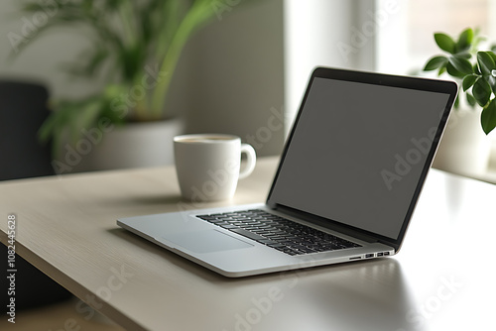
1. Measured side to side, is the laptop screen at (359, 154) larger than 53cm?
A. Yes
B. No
B
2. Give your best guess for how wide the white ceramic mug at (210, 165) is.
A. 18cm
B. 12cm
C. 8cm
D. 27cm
B
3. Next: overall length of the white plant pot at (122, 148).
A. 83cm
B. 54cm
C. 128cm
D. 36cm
D
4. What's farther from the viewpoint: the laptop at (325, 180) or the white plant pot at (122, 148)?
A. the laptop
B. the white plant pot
B
